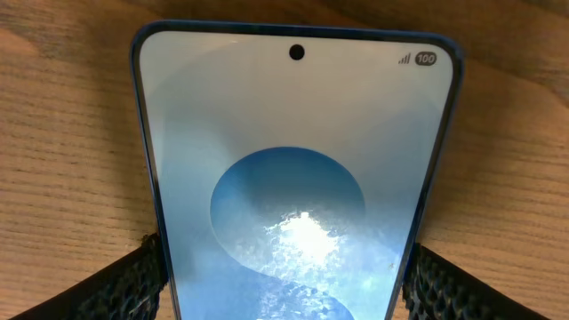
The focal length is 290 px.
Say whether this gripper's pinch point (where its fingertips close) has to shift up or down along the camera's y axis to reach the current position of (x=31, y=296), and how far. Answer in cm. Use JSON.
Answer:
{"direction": "down", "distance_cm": 1.7}

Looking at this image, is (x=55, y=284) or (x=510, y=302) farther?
(x=55, y=284)

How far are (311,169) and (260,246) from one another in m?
0.03

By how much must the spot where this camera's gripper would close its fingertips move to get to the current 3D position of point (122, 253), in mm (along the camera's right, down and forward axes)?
(-56, -2, 3)

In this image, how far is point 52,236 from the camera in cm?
9.6

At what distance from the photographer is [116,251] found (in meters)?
0.10

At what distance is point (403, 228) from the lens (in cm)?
8.2

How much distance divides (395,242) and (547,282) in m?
0.07

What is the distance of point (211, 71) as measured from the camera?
0.07 metres

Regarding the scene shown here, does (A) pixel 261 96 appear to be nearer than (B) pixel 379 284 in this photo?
Yes

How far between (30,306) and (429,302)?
0.468 feet

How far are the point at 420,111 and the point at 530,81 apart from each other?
33 millimetres

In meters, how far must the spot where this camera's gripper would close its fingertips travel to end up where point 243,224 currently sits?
0.02

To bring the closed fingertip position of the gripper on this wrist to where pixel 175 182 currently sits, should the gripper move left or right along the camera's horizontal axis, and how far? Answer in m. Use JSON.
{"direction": "left", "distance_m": 0.029}

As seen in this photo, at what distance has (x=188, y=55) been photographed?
0.06m

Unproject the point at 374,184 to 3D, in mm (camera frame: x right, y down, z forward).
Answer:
(23, 6, 76)

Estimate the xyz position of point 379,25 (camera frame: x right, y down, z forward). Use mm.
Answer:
(22, -32, 69)

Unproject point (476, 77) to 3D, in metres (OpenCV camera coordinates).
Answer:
(0.049, -0.021, 0.074)

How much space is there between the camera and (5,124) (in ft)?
0.26

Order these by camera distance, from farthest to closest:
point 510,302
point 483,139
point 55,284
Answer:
point 55,284 > point 483,139 > point 510,302

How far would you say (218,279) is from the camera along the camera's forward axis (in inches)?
3.54

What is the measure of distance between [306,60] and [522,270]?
4.23 inches

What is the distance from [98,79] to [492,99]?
0.10 metres

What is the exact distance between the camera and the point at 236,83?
0.07 meters

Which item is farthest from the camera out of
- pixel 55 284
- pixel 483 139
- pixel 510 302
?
pixel 55 284

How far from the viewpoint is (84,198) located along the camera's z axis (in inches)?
3.52
